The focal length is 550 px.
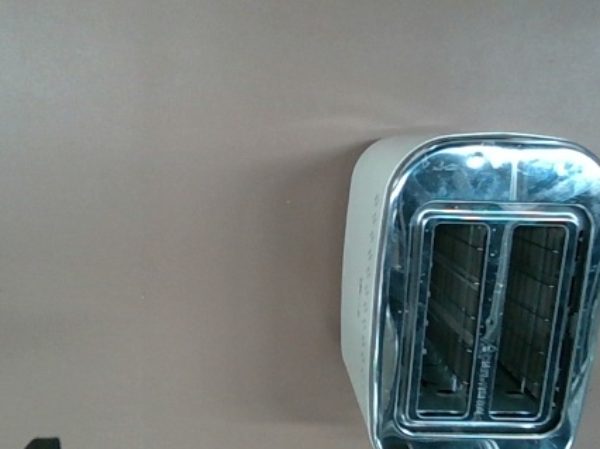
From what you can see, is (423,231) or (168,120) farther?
(168,120)

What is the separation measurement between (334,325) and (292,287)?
59 millimetres

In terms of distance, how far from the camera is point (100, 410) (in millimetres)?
555

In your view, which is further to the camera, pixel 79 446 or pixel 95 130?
pixel 79 446

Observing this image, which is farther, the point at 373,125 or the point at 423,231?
the point at 373,125

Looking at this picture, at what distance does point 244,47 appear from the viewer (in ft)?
1.67

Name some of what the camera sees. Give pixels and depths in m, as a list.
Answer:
- toaster [490,311]: 0.376 m

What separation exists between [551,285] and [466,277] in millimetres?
55

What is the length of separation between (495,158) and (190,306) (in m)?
0.32

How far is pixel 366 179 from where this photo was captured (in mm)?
441

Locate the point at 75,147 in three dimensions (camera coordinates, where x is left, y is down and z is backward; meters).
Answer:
(0.215, -0.074, -0.511)

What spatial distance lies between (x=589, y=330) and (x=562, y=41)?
28.5cm

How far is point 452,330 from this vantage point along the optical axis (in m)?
0.42

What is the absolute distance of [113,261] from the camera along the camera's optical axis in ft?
1.74

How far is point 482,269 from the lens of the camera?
1.226ft

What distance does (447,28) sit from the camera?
51.8cm

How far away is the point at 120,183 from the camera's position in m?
0.52

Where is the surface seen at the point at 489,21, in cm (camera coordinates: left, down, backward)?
(-17.2, -18.5, -51.9)
